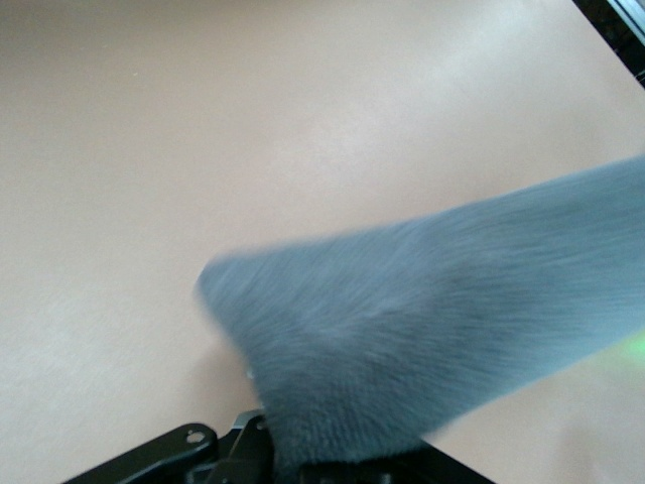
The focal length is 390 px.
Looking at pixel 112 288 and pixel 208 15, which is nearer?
pixel 112 288

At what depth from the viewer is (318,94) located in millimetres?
506

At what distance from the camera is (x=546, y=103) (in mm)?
792

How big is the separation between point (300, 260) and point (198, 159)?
0.205 m

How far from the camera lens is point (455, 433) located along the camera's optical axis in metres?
0.415

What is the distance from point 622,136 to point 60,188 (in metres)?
1.105

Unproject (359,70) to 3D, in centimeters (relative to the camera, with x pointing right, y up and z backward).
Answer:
(4.8, 25.3, -55.9)

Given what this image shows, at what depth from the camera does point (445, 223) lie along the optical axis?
0.761ft

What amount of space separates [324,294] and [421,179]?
0.374m

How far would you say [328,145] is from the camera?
1.578 ft

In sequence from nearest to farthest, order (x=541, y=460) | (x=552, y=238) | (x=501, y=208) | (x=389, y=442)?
(x=389, y=442) → (x=552, y=238) → (x=501, y=208) → (x=541, y=460)

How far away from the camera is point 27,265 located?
11.74 inches

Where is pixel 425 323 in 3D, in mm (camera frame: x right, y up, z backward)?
(43, -33, -167)

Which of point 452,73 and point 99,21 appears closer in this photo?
point 99,21

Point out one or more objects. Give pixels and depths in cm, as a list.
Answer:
- towel (422, 314): 17.2 cm

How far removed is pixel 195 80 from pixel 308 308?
0.341 metres

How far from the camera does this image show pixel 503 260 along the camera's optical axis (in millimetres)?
188

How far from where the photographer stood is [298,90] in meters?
0.493
